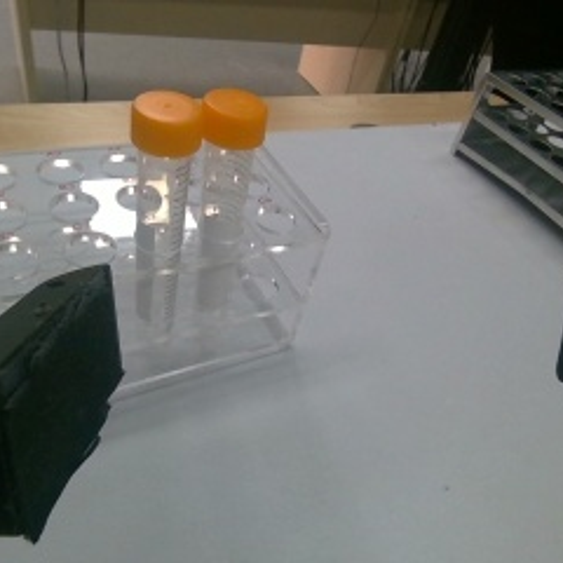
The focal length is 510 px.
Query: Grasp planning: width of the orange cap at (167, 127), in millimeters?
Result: about 19 mm
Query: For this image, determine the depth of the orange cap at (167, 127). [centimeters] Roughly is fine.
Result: about 14 cm
